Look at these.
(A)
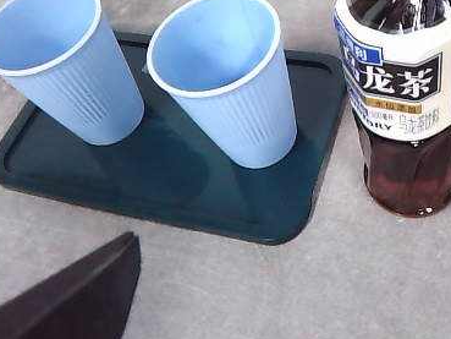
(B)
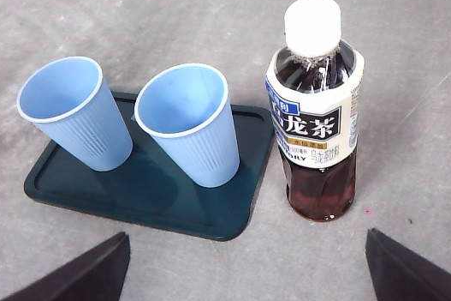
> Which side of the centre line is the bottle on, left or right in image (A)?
right
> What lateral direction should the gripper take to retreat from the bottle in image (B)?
left
